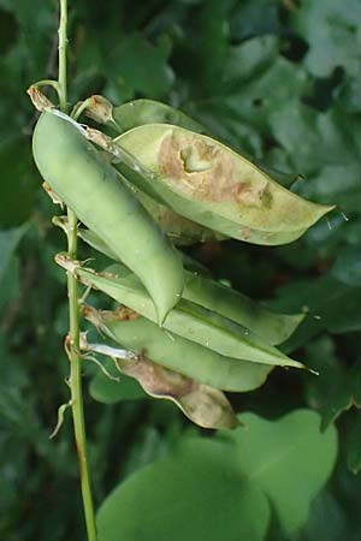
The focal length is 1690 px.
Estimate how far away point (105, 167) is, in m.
0.211
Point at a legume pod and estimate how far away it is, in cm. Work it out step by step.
Location: (183, 319)
Opposite edges: (55, 259), (303, 367)
Apparent size = √((303 - 55)² + (367 - 259)²) = 270 px
Actual size ≈ 3.5 cm
Distance from the camera = focal length × actual size / apparent size = 1690 × 3.5 / 270 = 21.9 cm
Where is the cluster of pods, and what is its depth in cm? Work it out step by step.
Location: (151, 236)
Opposite edges: (100, 96), (235, 423)
Apparent size = √((235 - 100)² + (423 - 96)²) = 354 px
Actual size ≈ 4.6 cm
Distance from the camera = focal length × actual size / apparent size = 1690 × 4.6 / 354 = 22.0 cm
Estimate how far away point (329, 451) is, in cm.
26.6
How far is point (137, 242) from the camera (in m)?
0.211
